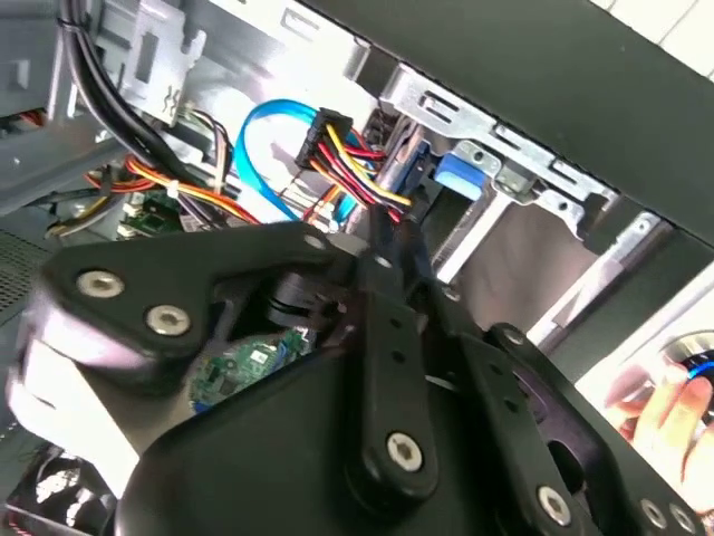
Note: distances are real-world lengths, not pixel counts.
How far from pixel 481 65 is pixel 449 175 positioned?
38mm

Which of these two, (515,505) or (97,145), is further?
(97,145)

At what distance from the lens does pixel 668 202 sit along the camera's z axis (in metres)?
0.134

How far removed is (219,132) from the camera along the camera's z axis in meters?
0.266

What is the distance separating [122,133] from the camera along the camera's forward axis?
0.208 metres

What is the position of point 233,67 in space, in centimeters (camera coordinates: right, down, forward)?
(-8.2, -13.2, 29.3)

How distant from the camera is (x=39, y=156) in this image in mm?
211

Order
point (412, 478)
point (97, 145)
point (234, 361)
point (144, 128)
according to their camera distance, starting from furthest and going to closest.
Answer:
point (234, 361), point (97, 145), point (144, 128), point (412, 478)

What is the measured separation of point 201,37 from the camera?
0.764ft

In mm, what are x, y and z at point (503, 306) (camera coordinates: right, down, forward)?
(85, 24, 254)

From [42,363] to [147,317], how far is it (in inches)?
0.80

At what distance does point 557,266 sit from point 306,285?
14.8 cm

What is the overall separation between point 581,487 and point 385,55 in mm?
120

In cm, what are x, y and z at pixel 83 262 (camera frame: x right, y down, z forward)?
(-4.6, 0.0, 7.3)

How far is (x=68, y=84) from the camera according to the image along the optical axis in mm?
203

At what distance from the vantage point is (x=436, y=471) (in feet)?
0.210

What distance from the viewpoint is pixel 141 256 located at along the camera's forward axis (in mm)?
81

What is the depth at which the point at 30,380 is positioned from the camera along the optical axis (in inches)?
3.00

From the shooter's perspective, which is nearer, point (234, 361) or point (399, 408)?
point (399, 408)

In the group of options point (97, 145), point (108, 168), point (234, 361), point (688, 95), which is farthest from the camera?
point (234, 361)

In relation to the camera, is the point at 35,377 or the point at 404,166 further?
the point at 404,166

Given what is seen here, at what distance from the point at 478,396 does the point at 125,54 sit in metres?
0.313

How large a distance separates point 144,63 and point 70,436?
0.227m
